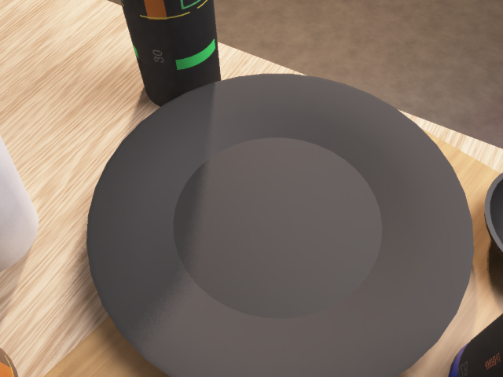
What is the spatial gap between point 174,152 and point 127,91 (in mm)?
86

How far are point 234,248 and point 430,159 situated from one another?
0.448ft

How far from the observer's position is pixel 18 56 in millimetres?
402

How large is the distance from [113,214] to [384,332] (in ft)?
0.553

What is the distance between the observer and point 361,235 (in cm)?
29.3

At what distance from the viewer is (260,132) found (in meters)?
0.339

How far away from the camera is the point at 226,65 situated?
39.1 cm

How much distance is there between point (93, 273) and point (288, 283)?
10.9cm

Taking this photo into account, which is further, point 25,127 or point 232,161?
point 25,127

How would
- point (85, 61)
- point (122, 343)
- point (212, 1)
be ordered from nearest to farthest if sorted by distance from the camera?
point (122, 343) < point (212, 1) < point (85, 61)

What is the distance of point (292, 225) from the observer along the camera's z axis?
0.977 ft

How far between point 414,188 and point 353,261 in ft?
0.205

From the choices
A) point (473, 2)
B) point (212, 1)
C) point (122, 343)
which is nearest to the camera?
point (122, 343)

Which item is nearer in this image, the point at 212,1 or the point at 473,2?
the point at 212,1

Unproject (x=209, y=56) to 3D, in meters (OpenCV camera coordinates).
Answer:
(-0.030, -0.092, 0.338)

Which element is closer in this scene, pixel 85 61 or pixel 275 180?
pixel 275 180

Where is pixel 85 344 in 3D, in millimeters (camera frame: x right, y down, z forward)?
(-91, 85, 264)

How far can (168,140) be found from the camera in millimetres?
327

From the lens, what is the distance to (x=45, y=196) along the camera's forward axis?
32.2 cm

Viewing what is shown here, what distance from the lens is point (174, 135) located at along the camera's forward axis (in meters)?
0.329

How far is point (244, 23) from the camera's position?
1.766 metres

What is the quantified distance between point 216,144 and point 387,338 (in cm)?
16.6

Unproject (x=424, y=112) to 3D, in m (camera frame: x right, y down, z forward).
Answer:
(0.540, -0.236, 1.503)
